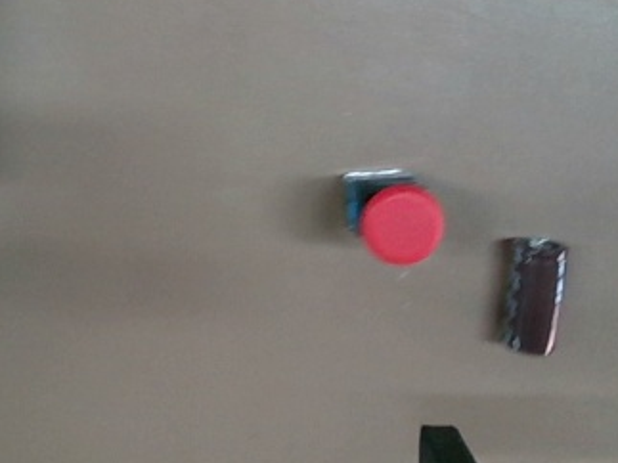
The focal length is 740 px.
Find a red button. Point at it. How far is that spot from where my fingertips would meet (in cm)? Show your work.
Where the fingertips would meet: pixel (204, 445), depth ~ 16.4 cm
Red button: pixel (404, 219), depth ~ 34.6 cm
Ahead = object depth - fingertip depth = 34.6 - 16.4 = 18.2 cm
Right of the fingertips ~ 8.2 cm
Down from the fingertips ~ -3.7 cm
Straight-line distance = sqrt(ahead**2 + right**2 + down**2) = sqrt(18.2**2 + 8.2**2 + (-3.7)**2) = 20.3 cm
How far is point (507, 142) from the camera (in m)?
0.42
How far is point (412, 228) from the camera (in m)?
0.35
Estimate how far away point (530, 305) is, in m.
0.41
